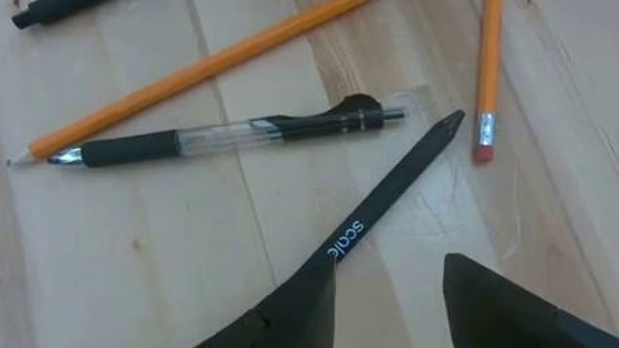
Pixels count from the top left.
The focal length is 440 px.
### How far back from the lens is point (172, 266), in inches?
Depth: 7.0 inches.

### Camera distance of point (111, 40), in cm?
Point (111, 40) sits about 20.6 centimetres away.

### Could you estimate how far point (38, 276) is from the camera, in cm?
Depth: 18.2 centimetres.

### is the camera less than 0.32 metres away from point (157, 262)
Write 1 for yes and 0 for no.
1

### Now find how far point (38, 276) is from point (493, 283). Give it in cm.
17.4 centimetres or so.

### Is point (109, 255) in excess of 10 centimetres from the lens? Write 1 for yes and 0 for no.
1

